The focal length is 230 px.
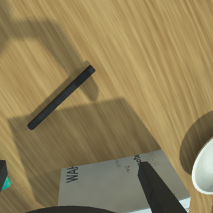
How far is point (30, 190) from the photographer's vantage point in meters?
0.227

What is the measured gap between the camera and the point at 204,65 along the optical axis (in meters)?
0.204

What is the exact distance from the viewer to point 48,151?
21.4 centimetres

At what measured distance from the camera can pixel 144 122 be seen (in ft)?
0.706

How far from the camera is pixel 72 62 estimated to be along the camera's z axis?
18.9 centimetres

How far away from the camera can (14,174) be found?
0.717 ft

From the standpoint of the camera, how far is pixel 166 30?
189 mm

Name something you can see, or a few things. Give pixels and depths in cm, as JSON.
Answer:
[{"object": "box", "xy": [119, 187], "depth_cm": 18.4}]

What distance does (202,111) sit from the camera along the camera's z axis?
21.9 cm

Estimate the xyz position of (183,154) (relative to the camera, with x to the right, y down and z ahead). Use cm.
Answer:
(8.1, 5.0, 23.3)

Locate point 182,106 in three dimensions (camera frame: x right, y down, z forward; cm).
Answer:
(7.2, 0.0, 21.5)
